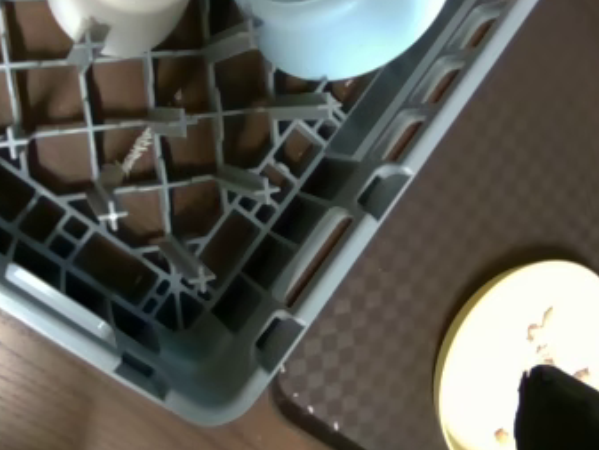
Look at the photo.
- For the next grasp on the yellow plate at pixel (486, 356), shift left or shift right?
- Right
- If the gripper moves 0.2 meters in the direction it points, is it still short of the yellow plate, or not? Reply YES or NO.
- YES
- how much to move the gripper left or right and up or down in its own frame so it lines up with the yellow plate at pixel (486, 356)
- Right: 0.187 meters, then down: 0.239 meters
